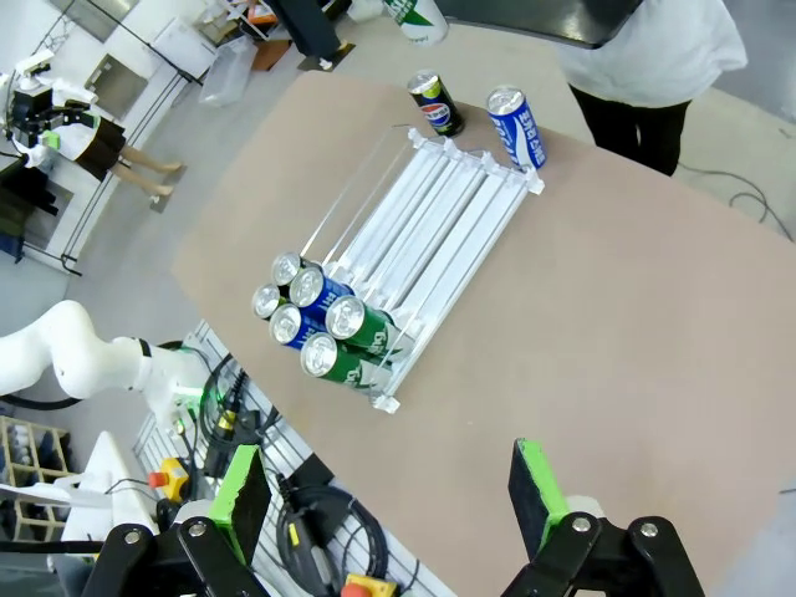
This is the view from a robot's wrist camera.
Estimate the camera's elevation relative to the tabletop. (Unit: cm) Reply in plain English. The camera is at 53.8 centimeters.
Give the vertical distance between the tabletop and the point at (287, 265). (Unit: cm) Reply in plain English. It's 12.6 centimeters up.
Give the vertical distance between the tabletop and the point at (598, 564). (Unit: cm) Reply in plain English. It's 43.0 centimeters up.
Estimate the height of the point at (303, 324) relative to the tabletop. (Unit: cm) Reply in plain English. It's 13.6 centimeters up.
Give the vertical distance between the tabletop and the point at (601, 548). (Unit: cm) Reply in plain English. It's 42.9 centimeters up.
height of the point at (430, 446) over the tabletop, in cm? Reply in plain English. It's 0.0 centimeters up.
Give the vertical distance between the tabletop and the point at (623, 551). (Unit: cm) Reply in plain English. It's 42.8 centimeters up.
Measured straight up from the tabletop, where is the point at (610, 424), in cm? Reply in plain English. Its height is 0.0 centimeters.
